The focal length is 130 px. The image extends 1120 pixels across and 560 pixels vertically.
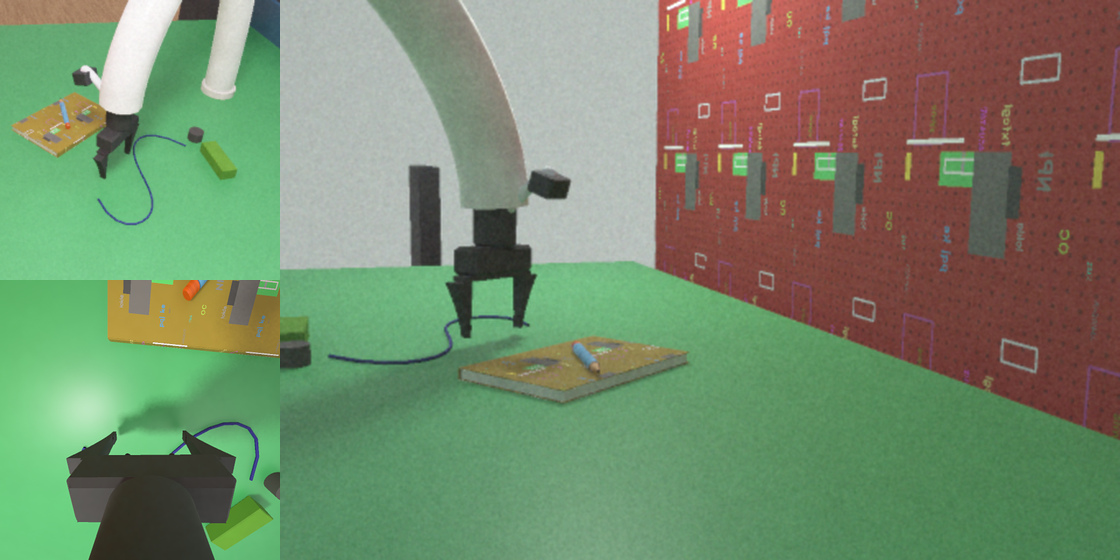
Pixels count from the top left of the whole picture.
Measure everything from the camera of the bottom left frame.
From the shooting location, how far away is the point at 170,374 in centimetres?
15.7

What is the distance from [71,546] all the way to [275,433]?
395mm

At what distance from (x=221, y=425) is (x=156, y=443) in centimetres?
9.0

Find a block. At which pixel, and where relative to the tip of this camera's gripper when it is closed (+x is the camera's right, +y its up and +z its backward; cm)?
(238, 523), offset (13.9, -13.9, -2.6)

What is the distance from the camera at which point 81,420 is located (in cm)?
18.0

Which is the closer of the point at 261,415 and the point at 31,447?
the point at 261,415

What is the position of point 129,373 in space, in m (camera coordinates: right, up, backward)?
(-0.012, 0.055, -0.159)

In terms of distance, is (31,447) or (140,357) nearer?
(140,357)

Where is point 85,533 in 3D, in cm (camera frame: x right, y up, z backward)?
(-9.8, -20.7, -24.8)

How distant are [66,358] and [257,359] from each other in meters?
0.219

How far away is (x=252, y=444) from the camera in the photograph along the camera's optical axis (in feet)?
0.600

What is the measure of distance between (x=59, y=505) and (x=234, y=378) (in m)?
0.322

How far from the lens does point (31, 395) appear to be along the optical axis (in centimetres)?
17.1

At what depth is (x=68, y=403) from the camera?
0.173 meters

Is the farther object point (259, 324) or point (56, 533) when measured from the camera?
point (56, 533)

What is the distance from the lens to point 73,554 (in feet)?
0.879

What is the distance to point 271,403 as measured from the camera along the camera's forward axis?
16.4 cm

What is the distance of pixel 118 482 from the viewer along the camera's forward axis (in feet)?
0.247
